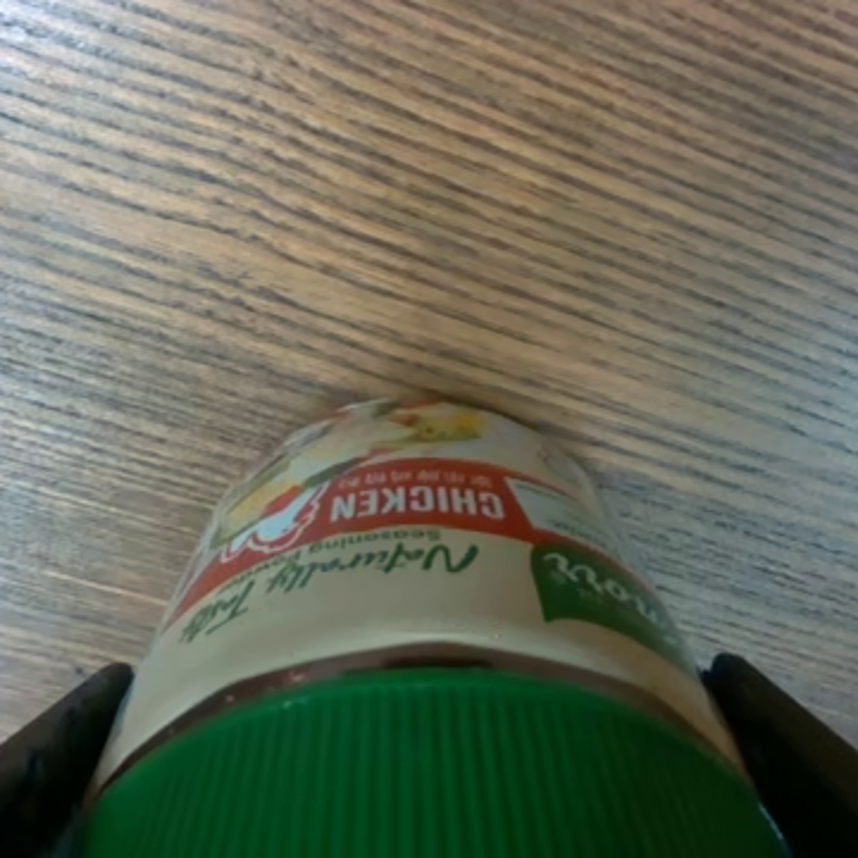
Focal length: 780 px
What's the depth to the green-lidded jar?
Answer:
Close to 6.2 cm.
